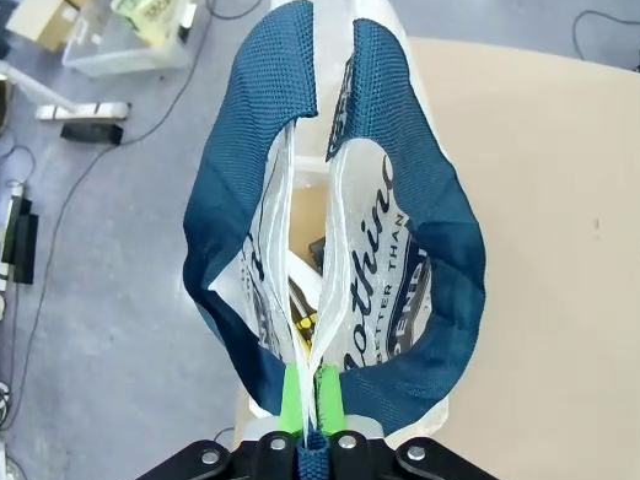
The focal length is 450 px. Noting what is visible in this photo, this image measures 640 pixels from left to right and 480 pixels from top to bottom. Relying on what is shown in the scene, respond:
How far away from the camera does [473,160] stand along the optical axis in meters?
0.393

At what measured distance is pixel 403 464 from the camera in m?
0.093

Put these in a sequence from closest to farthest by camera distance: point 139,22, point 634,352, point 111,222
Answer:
point 634,352
point 139,22
point 111,222

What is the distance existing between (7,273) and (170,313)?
2.748 ft

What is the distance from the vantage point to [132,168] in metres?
1.492

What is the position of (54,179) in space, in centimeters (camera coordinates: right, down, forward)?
(-108.3, -25.5, 158.7)

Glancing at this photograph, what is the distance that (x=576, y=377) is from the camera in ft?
1.132

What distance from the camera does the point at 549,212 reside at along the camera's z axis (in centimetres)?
37.2

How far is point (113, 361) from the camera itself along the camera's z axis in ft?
4.571

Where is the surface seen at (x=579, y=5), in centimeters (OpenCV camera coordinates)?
(94.3, -87.0, 127.4)

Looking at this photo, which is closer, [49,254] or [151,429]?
[151,429]

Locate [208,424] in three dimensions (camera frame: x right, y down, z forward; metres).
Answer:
(-0.355, 0.581, 1.296)

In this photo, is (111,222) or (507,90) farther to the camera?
(111,222)

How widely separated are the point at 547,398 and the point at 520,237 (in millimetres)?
149

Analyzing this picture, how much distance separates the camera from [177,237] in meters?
1.403

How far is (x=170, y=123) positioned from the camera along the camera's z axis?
1490 millimetres

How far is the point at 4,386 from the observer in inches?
57.96

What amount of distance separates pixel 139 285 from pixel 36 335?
1.867 feet

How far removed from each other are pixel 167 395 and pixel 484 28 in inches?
64.01

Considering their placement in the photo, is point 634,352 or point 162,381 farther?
point 162,381

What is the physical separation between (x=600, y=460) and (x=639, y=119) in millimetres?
341

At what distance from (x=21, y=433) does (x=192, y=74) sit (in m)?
1.630

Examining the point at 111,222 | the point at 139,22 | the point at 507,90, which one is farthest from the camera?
the point at 111,222
